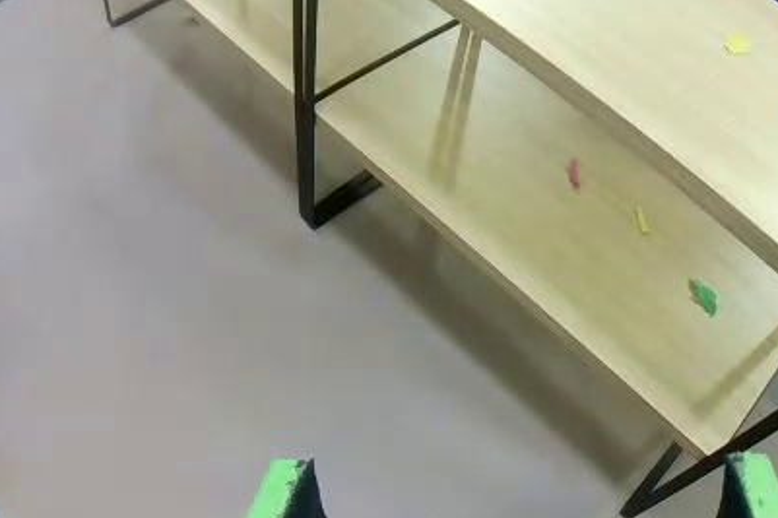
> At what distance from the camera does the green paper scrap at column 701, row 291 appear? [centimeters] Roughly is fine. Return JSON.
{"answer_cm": 51}
